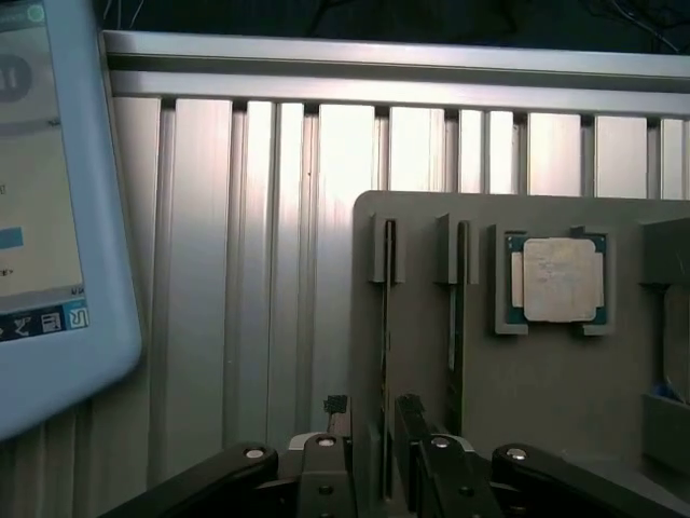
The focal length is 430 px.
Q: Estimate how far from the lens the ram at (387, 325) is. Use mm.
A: About 221 mm.
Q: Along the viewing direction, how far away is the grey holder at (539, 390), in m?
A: Its depth is about 0.229 m.
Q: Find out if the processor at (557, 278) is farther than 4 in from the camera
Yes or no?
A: Yes.
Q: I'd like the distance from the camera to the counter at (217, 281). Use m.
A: I'd say 0.233 m.
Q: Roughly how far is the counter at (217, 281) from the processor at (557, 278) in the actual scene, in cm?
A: About 18.1 cm.
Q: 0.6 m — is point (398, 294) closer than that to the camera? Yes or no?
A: Yes.
